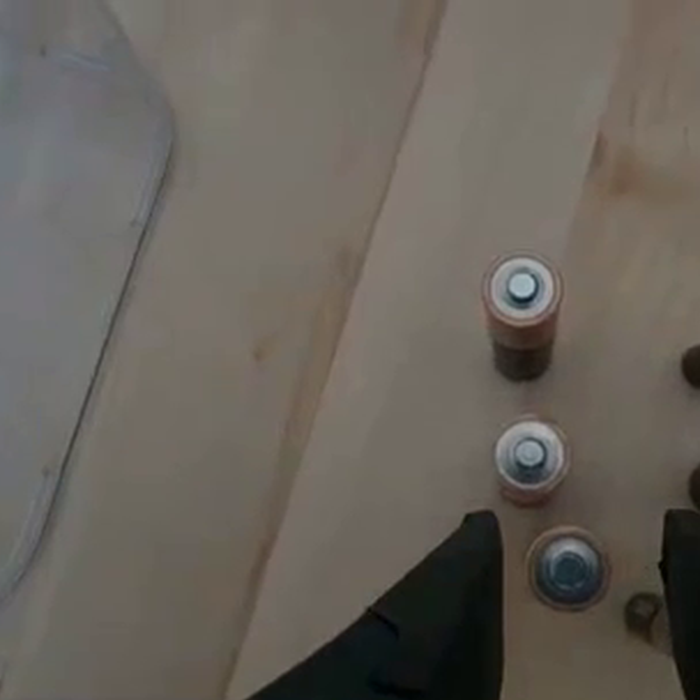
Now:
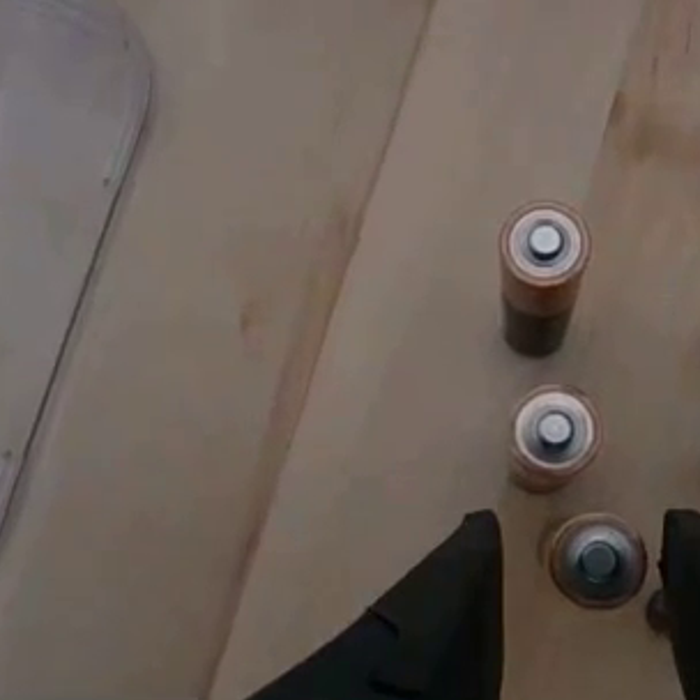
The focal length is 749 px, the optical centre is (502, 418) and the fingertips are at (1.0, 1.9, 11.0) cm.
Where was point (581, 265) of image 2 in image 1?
[555, 307]
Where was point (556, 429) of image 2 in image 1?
[530, 454]
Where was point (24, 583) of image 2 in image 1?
[61, 589]
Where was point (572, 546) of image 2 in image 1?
[545, 556]
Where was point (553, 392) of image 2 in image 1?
[529, 421]
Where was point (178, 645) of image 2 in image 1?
[199, 648]
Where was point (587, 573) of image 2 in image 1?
[559, 580]
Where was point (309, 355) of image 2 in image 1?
[317, 381]
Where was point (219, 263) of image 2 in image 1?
[236, 298]
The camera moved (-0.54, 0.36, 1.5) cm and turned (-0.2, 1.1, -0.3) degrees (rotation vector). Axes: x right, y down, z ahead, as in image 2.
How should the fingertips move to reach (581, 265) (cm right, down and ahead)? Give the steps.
Match in image 1: (555, 307)
Lens distortion: small
Without the rotation = (555, 307) rotated by (0.2, -1.1, 0.3) degrees = (541, 305)
Shift in x = 541 - 581 = -40 px
Pixels from centre = 541 - 502 = 39 px
Depth = (focal length · move right - pixels from centre · move ahead) / shift = (749 · (-0.54) - 39 · 1.5) / (-40) = (-404.46 - 58.5) / (-40) = -462.96 / (-40) = 11.6 cm
Right of the camera = (x - centre x) · depth / focal length = (581 - 502) · 11.6 / 749 = 1.2 cm
Down from the camera = (y - centre y) · depth / focal length = (265 - 418) · 11.6 / 749 = -2.4 cm
Offset = (right, down, depth) - fingertips = (1.2, -2.4, 11.6) - (1.0, 1.9, 11.0) = (0.2, -4.3, 0.6) cm
Between the fingers? no
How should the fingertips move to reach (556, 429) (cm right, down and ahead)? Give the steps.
Match in image 1: (530, 454)
Lens distortion: small
Without the rotation = (530, 454) rotated by (0.2, -1.1, 0.3) degrees = (515, 451)
Shift in x = 515 - 556 = -41 px
Pixels from centre = 515 - 502 = 13 px
Depth = (focal length · move right - pixels from centre · move ahead) / shift = (749 · (-0.54) - 13 · 1.5) / (-41) = (-404.46 - 19.5) / (-41) = -423.96 / (-41) = 10.3 cm
Right of the camera = (x - centre x) · depth / focal length = (556 - 502) · 10.3 / 749 = 0.7 cm
Down from the camera = (y - centre y) · depth / focal length = (429 - 418) · 10.3 / 749 = 0.2 cm
Offset = (right, down, depth) - fingertips = (0.7, 0.2, 10.3) - (1.0, 1.9, 11.0) = (-0.3, -1.7, -0.7) cm
Between the fingers? no
